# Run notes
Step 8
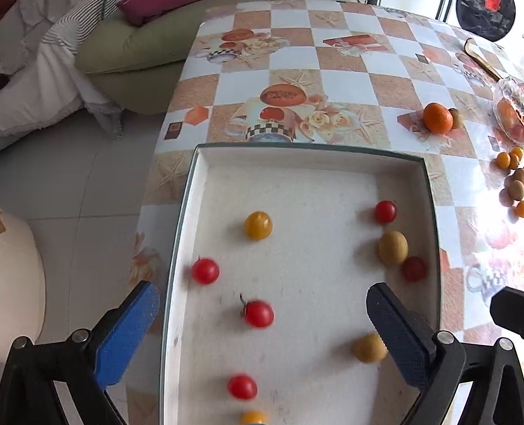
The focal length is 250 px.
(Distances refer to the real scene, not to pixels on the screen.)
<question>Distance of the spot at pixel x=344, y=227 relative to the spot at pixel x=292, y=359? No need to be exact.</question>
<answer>120 mm</answer>
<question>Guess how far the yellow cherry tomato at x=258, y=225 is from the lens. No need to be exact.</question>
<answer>199 mm</answer>
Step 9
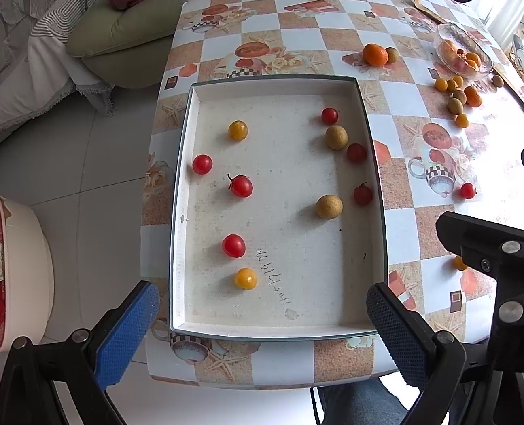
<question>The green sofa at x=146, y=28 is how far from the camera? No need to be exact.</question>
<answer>604 mm</answer>
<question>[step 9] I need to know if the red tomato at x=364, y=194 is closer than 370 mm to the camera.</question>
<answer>yes</answer>
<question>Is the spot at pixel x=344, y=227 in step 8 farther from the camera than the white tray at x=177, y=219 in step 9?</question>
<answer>no</answer>
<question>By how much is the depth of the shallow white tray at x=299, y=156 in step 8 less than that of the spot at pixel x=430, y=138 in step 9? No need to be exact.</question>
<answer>55 mm</answer>
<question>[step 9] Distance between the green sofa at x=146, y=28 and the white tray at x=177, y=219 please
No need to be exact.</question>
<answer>777 mm</answer>
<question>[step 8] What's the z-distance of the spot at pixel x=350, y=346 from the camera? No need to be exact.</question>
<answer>172 mm</answer>
